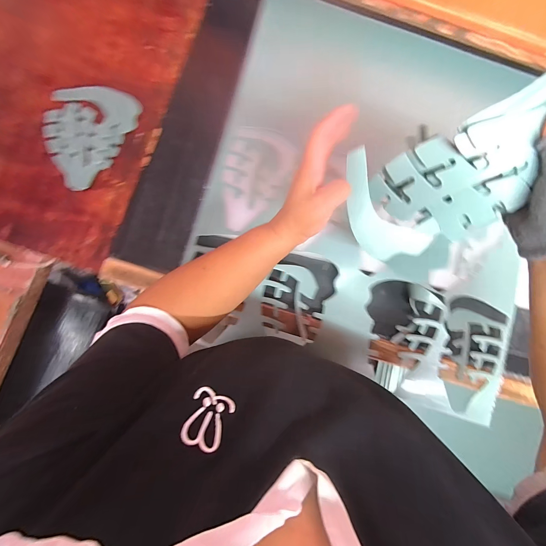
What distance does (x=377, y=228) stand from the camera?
286mm

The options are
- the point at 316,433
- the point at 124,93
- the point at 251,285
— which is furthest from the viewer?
the point at 124,93

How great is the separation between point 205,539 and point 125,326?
0.656ft

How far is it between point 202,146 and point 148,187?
12.2 centimetres

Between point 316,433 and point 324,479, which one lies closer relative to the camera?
point 324,479

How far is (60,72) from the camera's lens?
48.1 centimetres

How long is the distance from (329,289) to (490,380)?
12.06 inches

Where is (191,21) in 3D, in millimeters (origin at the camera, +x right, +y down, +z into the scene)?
(-159, -489, 516)

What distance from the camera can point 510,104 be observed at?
0.193 m

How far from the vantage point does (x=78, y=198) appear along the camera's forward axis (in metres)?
0.466

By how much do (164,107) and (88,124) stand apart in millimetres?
135

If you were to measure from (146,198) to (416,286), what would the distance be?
1.608 feet

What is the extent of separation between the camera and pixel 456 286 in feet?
1.491

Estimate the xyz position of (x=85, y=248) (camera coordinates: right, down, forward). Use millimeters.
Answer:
(-320, -42, 454)

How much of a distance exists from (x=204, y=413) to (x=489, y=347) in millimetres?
506

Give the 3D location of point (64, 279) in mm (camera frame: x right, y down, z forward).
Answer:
(-807, 24, 1028)

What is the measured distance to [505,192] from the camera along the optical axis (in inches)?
8.84

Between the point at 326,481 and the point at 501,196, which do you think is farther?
the point at 501,196

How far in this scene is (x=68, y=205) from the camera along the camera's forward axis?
0.465 m

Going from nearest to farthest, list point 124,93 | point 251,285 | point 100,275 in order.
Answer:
point 251,285 < point 100,275 < point 124,93

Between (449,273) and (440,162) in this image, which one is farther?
(449,273)

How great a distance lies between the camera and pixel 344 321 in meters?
0.447

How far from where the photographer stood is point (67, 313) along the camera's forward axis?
3.527 feet
